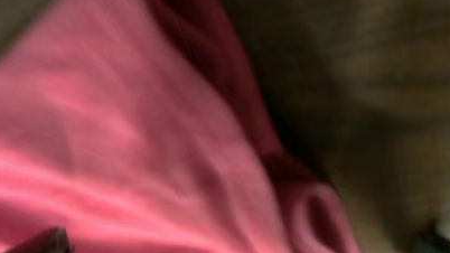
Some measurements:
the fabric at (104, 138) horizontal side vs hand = Left
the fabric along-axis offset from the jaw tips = 1 inch
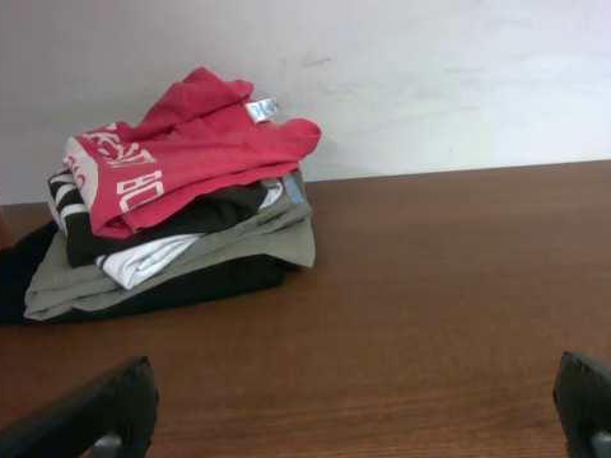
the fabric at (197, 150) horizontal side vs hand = Left
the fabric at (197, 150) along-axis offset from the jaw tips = 14 inches
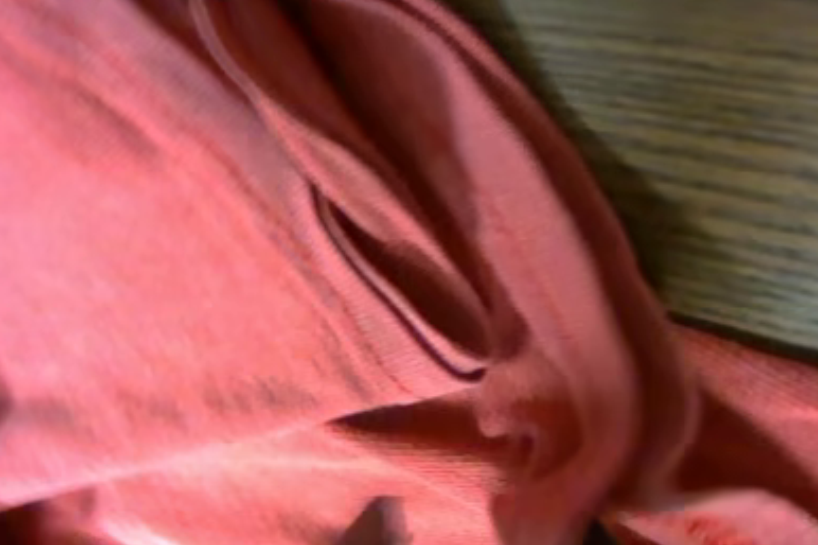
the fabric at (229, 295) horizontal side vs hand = Left
